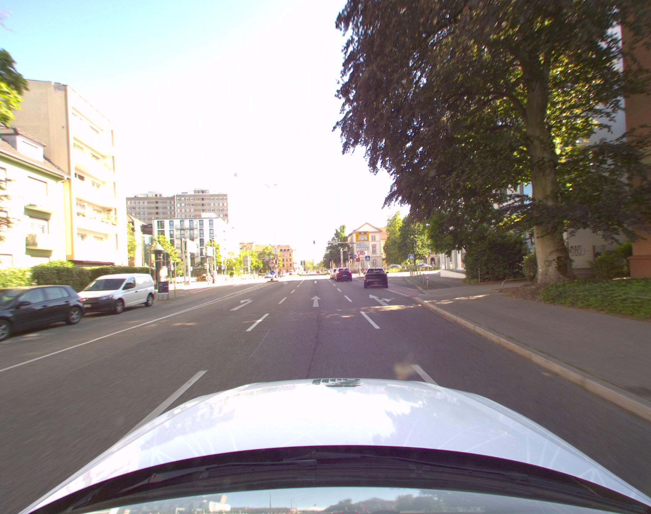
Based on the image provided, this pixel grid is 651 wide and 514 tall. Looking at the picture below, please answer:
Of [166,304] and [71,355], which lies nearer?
[71,355]

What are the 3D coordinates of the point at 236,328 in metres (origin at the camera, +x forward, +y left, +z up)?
(7.90, 2.40, -1.91)

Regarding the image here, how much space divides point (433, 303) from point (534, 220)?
4.23 meters

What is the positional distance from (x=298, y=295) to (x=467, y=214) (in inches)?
422

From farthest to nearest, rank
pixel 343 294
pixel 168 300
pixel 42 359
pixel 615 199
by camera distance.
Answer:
pixel 168 300, pixel 343 294, pixel 615 199, pixel 42 359

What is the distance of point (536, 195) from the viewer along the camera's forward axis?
34.9 feet

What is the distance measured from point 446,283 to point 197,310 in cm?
1634

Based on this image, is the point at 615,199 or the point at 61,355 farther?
the point at 615,199

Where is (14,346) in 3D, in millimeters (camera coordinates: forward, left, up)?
(7738, 8084, -2309)

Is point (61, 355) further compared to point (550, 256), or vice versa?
point (550, 256)

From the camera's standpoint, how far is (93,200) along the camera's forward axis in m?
28.9

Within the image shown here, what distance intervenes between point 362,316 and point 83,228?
99.7 ft

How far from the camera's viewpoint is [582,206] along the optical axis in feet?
30.8

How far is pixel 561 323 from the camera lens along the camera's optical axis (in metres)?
6.33

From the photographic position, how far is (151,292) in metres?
16.3

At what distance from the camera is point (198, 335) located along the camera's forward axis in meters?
7.23

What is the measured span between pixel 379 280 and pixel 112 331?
15.7m

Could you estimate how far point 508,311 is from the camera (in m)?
8.22

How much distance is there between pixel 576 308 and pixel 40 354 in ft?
43.2

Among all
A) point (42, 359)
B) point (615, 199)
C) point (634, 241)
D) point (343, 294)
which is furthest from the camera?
point (343, 294)

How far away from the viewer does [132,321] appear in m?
10.6

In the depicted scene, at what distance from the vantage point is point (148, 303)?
1591 cm

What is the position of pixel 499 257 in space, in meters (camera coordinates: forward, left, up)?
(17.86, -10.82, -0.06)
